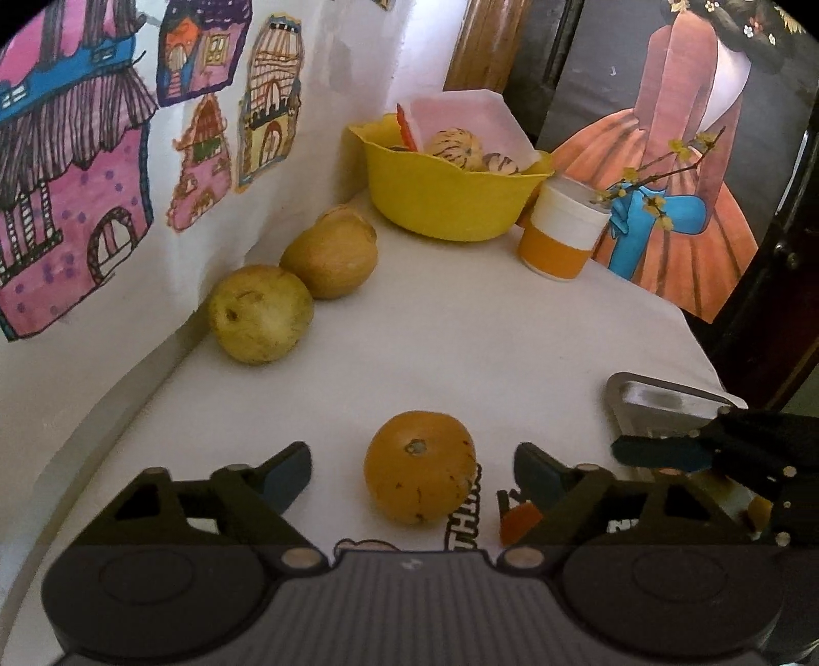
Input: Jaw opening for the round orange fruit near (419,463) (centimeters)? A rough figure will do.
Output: 4 cm.
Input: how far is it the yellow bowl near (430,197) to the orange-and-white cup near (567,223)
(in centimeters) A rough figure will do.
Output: 14 cm.
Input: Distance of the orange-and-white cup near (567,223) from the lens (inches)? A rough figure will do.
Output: 14 in.
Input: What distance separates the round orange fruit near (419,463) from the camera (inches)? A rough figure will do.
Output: 5 in.
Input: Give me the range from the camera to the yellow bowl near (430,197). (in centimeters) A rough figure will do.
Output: 32 cm.
